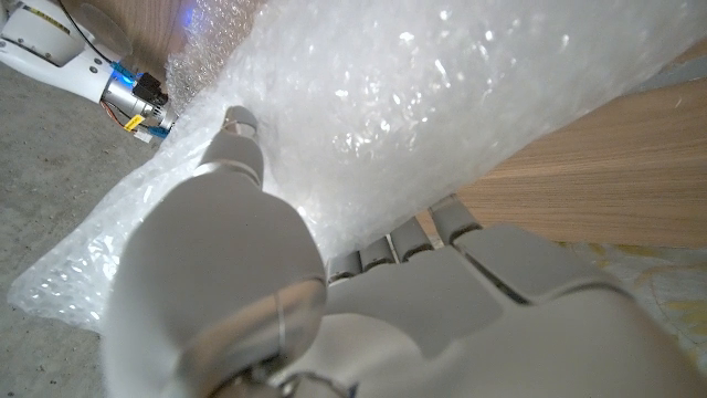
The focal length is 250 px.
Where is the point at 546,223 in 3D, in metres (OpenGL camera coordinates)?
(0.312, -0.026, -0.387)

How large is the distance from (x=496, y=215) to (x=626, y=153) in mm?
176

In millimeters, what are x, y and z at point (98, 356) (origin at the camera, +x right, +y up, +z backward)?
(-608, -338, -600)

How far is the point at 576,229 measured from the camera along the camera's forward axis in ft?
1.214

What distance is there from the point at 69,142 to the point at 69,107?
7.7 cm

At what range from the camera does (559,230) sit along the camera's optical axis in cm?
38.6

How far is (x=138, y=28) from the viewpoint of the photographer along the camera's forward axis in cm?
37.9

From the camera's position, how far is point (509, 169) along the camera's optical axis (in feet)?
1.088

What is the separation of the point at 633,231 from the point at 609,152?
0.153 meters

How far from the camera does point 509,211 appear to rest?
39.7 cm

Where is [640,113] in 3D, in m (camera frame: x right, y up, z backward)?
(0.268, 0.078, -0.226)

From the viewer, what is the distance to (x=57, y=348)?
0.559 m

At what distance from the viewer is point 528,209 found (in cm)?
37.7

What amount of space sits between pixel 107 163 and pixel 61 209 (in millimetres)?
136

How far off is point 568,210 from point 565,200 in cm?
2.3

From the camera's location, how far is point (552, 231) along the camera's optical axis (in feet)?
1.290

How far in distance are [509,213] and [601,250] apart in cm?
12.4

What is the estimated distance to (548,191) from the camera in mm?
336
